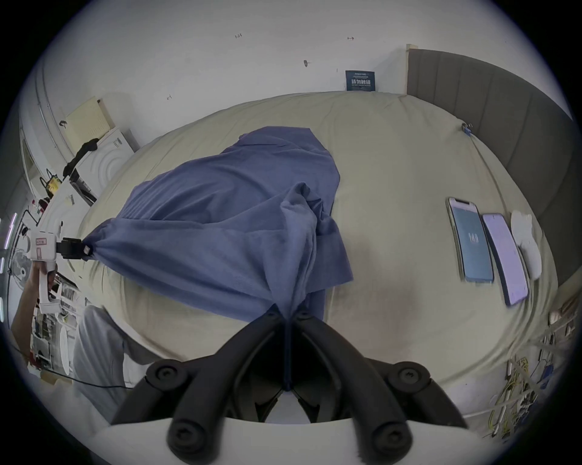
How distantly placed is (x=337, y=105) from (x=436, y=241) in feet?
1.762

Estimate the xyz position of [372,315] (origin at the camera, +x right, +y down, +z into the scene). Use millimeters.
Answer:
(83, 85, 152)

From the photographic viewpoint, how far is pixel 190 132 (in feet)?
2.167

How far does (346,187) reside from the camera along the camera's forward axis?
248 millimetres

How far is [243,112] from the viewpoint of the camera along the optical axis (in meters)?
0.632

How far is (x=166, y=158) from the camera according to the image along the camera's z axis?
0.510 metres

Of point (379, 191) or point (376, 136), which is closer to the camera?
point (379, 191)

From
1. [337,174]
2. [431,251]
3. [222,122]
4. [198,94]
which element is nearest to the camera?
[431,251]

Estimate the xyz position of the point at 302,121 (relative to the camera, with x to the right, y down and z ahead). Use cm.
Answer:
(3.3, -31.3, 41.8)

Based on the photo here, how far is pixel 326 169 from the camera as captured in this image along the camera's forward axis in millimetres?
268

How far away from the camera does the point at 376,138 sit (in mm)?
312

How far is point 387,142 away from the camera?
0.979 ft

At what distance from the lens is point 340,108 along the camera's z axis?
446mm

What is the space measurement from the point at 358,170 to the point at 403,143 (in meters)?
0.159

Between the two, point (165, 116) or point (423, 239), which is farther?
point (165, 116)

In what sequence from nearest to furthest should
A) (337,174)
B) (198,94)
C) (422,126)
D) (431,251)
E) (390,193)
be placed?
(431,251), (390,193), (337,174), (422,126), (198,94)

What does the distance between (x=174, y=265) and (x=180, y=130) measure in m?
1.022

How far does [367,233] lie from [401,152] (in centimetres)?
21.8

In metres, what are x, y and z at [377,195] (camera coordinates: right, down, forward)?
(0.126, -0.054, 0.229)

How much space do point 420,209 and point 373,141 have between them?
0.191 metres

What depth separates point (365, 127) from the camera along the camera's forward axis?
1.136 ft

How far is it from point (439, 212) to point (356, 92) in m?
0.736

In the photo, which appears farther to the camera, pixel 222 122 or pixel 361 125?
pixel 222 122
